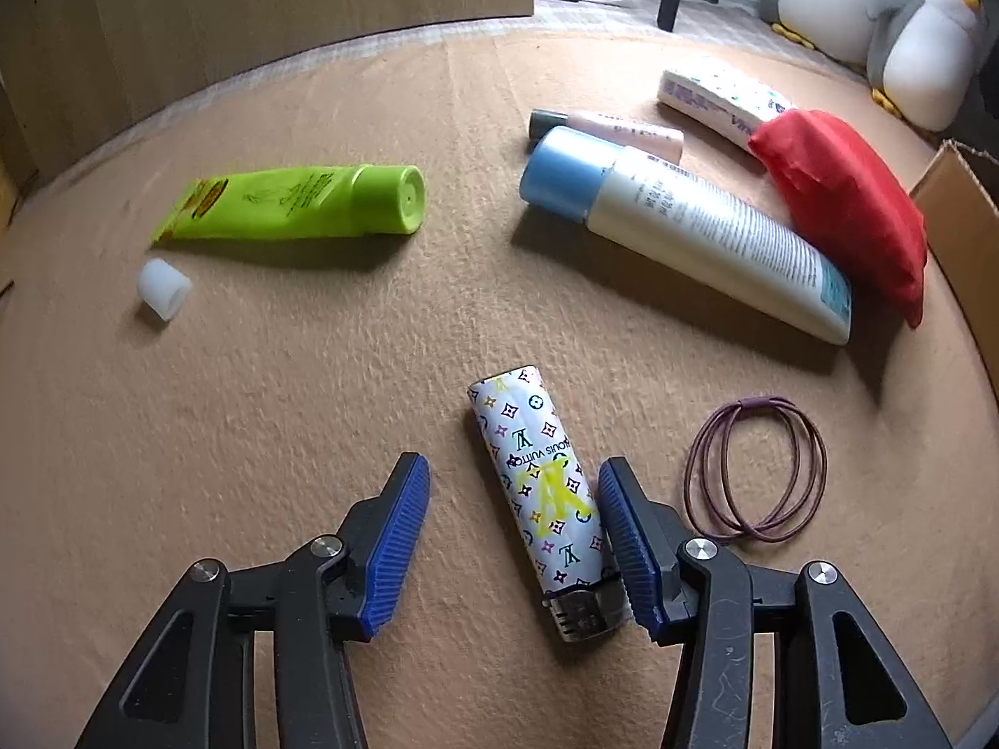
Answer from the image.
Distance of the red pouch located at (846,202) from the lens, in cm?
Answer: 12.6 centimeters
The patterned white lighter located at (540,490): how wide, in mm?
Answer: 22 millimeters
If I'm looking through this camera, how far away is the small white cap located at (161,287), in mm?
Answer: 142 millimeters
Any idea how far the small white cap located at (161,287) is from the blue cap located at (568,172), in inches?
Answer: 7.1 inches
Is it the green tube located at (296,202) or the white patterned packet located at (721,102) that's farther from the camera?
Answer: the white patterned packet
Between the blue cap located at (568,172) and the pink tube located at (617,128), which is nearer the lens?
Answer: the blue cap
